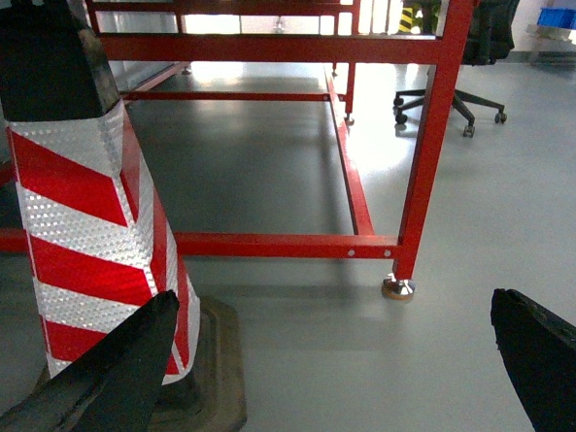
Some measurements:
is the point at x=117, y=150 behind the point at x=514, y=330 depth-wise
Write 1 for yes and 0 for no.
1
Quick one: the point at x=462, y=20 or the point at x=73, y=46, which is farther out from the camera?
the point at x=462, y=20
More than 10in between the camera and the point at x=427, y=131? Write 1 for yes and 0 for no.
1
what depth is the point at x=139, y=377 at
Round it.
approximately 3in
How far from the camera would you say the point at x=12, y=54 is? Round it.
approximately 16in
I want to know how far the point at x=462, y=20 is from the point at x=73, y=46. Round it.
approximately 21in
